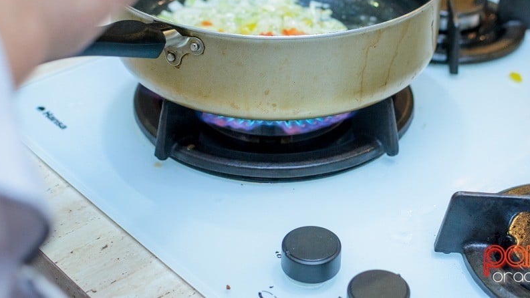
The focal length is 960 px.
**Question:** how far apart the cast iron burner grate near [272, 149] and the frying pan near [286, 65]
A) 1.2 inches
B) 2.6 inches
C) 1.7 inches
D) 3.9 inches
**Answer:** D

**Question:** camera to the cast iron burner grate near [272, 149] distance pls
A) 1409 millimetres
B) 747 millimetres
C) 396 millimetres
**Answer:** B

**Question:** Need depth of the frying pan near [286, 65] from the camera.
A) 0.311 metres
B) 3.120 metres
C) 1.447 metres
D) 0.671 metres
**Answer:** D

